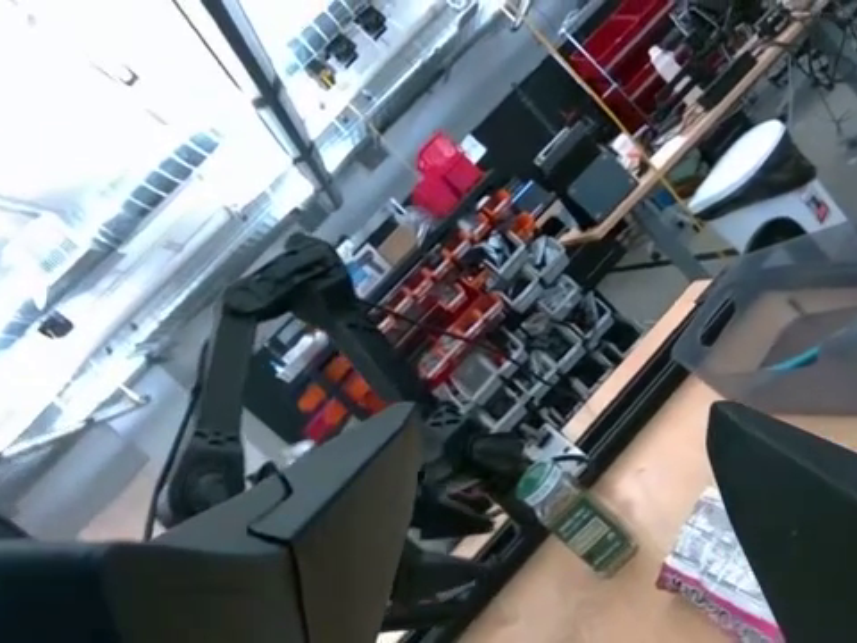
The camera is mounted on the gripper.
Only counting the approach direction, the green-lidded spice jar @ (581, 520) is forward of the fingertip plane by 11.9 in.
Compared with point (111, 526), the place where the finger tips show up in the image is higher.
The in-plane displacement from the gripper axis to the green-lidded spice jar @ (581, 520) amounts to 2.0 in right and 10.6 in down.
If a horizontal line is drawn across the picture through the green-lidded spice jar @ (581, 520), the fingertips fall above it.
